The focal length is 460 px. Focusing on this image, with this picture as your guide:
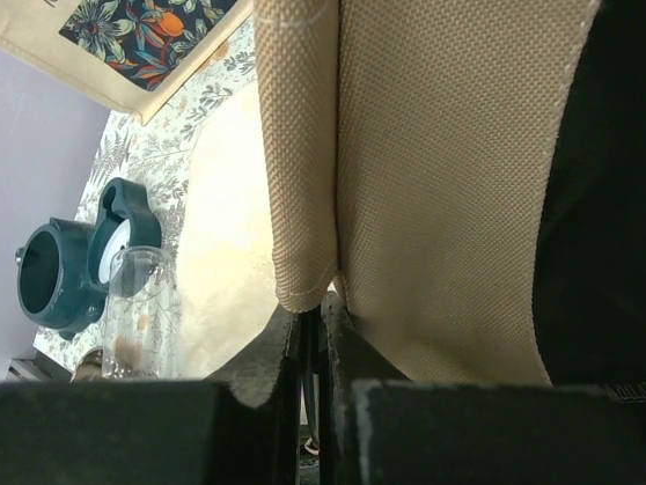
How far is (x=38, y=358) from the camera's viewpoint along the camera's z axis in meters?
0.69

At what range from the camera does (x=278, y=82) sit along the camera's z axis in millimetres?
81

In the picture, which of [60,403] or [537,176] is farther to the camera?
[537,176]

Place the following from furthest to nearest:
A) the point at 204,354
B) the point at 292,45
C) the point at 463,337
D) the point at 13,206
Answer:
the point at 13,206 > the point at 204,354 > the point at 463,337 > the point at 292,45

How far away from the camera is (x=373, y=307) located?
0.14m

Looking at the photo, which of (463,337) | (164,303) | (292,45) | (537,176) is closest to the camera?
(292,45)

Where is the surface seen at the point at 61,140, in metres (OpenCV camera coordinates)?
(-0.442, -0.173, 0.754)

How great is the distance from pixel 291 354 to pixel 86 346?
2.015 ft

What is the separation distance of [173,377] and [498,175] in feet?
1.47

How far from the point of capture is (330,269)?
0.12 meters

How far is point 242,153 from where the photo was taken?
31.1 cm

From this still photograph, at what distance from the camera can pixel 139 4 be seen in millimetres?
543

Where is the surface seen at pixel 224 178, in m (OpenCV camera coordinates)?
(-0.070, -0.045, 0.318)

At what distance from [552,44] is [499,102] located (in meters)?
0.01

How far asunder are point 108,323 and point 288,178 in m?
0.56

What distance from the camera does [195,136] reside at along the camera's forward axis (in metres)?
0.58

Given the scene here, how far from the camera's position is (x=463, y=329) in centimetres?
14.1

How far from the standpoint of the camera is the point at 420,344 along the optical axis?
5.85 inches

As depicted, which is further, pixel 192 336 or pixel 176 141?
pixel 176 141

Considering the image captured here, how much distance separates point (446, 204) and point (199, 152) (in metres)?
0.28

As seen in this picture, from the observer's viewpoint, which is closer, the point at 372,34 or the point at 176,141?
the point at 372,34

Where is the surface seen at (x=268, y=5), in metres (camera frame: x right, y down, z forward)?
(-0.009, -0.039, 0.073)

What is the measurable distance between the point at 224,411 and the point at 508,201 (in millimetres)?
99
